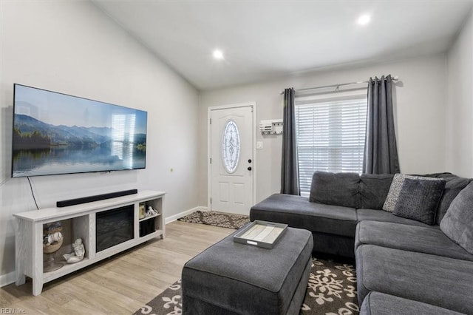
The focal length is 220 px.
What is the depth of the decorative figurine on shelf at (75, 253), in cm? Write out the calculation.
Edges: (83, 242), (66, 263)
Real span ≈ 26.3 cm
Span in pixels = √((83 - 66)² + (263 - 242)²) = 27 px
Distance from the camera = focal length · real span / span in pixels = 220 · 26.3 / 27 = 214.3 cm
